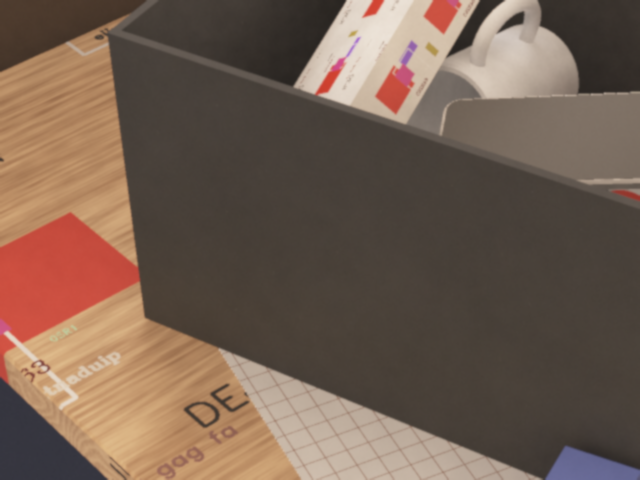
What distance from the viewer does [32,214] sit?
138.8 centimetres

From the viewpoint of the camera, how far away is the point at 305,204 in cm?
114.7

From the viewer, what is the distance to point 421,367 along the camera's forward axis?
1.172 metres

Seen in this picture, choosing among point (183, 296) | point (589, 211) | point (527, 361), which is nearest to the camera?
point (589, 211)

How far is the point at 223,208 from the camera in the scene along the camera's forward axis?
1190mm

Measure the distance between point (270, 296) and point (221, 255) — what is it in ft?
0.128

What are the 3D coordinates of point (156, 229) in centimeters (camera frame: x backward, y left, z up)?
(-123.7, 10.1, 0.7)

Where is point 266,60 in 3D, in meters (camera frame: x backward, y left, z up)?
(-1.315, 0.035, 0.118)

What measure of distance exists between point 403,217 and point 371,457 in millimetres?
164

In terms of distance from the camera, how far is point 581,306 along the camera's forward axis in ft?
3.512

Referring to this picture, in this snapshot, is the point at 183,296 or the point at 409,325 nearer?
the point at 409,325

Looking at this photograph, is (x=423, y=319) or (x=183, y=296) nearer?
(x=423, y=319)

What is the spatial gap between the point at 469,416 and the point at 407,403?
4.4 cm

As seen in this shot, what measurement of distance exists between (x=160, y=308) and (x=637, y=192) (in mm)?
318

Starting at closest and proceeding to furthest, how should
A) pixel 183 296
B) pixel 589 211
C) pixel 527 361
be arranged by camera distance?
pixel 589 211
pixel 527 361
pixel 183 296

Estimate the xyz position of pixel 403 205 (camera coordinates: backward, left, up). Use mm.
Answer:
(-1103, -46, 19)

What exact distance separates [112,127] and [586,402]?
1.627 feet

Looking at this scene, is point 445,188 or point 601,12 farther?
point 601,12

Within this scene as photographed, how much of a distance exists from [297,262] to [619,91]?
10.57 inches

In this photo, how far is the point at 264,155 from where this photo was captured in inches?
44.99

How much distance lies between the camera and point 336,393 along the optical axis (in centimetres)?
123.0

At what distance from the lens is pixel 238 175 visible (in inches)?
45.87

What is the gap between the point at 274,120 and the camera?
1121 mm
